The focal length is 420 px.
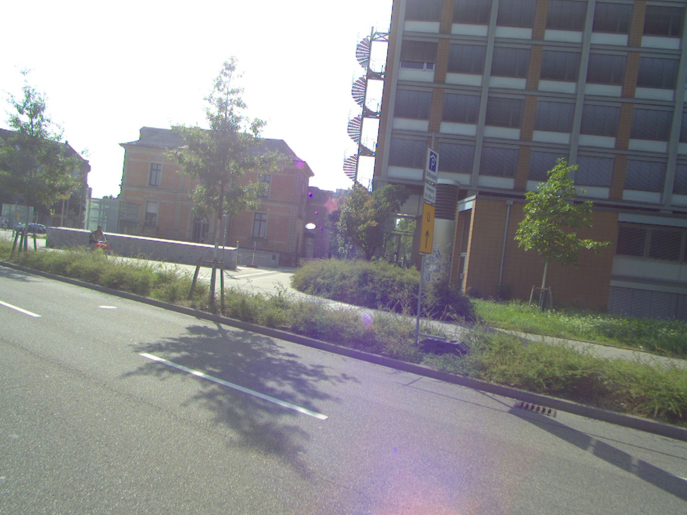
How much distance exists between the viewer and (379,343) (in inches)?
304

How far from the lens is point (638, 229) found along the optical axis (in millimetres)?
19752

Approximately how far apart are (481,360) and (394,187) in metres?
23.3

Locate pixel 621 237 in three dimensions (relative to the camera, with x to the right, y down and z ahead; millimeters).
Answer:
(12781, -858, 19946)

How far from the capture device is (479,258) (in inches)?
805

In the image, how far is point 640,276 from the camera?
19.8m

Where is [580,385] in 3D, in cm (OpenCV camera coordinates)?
(345, 179, 624)

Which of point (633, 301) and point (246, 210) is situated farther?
point (633, 301)

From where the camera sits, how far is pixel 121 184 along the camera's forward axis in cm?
4654

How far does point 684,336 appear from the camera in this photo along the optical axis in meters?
11.0

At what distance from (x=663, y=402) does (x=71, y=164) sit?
1997cm

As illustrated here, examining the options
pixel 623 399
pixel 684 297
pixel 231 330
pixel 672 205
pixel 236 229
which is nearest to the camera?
pixel 623 399

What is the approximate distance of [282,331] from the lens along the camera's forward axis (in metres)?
8.72

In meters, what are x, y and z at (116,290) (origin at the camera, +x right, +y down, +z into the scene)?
(-6.28, 0.87, 11.53)

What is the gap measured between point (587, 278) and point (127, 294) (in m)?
19.1

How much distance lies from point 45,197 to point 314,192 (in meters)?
60.4

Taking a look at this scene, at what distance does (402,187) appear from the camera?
28.8 meters

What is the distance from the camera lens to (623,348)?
1094cm

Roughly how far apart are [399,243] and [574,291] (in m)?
15.9

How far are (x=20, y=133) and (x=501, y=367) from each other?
63.7ft

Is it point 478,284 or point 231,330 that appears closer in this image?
point 231,330

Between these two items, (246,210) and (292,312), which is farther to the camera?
(246,210)

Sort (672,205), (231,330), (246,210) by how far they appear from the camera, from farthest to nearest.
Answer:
(672,205) > (246,210) > (231,330)
